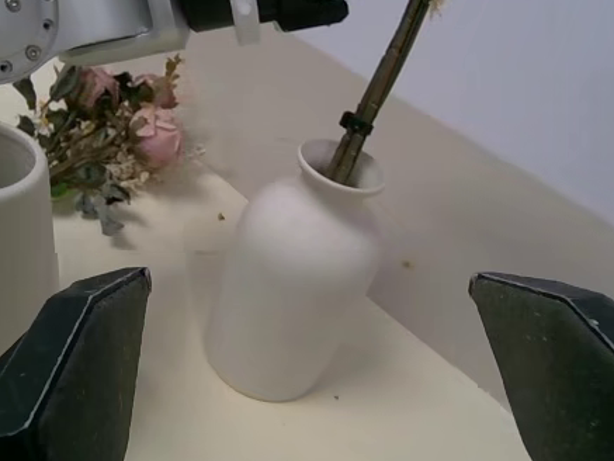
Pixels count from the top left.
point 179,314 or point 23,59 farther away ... point 179,314
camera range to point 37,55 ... 20.6 cm
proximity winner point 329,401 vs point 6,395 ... point 6,395
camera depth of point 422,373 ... 39.1 cm
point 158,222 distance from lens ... 42.4 cm
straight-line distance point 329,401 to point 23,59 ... 25.2 cm
